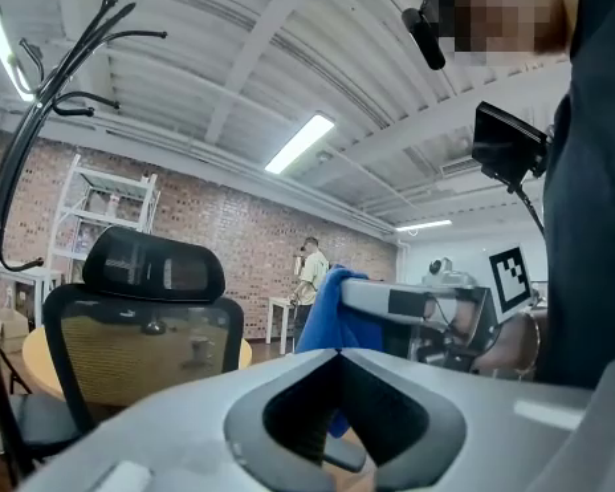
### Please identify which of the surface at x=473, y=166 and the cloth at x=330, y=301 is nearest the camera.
The cloth at x=330, y=301.

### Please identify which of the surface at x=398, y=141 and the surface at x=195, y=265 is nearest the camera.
The surface at x=195, y=265.

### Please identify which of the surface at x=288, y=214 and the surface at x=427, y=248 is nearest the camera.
The surface at x=288, y=214.

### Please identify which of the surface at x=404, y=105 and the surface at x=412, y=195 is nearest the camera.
The surface at x=404, y=105.

